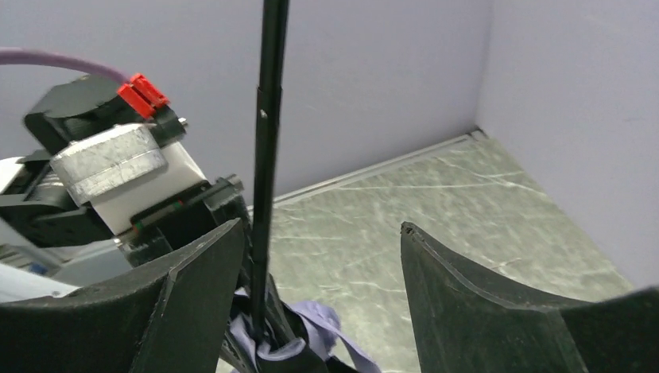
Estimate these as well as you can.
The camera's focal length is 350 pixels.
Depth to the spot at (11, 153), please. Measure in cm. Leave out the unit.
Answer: 58
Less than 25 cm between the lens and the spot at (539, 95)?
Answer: nope
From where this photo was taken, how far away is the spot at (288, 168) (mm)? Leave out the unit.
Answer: 769
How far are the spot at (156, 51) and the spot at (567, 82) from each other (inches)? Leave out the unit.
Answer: 25
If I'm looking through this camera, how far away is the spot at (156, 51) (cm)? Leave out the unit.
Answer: 54
